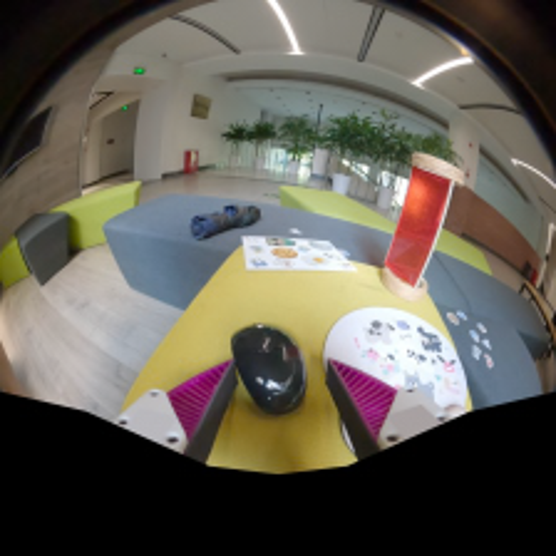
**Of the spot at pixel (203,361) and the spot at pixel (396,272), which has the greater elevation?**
The spot at pixel (396,272) is higher.

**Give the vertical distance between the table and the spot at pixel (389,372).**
It's 0.0 centimetres up.

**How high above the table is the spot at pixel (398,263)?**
Its height is 4.4 centimetres.

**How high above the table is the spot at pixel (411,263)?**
Its height is 5.8 centimetres.

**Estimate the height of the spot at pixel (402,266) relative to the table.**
Its height is 4.6 centimetres.

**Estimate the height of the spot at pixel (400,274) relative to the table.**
Its height is 2.9 centimetres.

